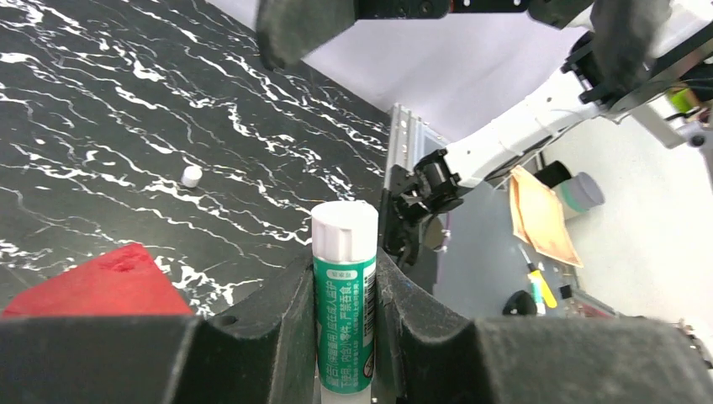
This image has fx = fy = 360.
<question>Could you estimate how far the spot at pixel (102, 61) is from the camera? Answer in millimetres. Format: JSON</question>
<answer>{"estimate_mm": 486}</answer>
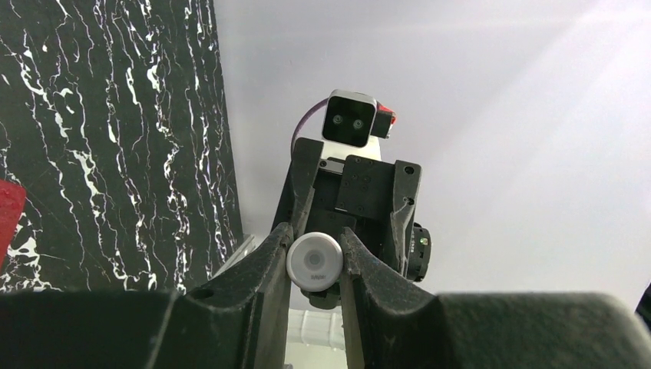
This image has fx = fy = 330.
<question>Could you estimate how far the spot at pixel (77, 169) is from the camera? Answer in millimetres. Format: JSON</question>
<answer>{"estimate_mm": 404}</answer>
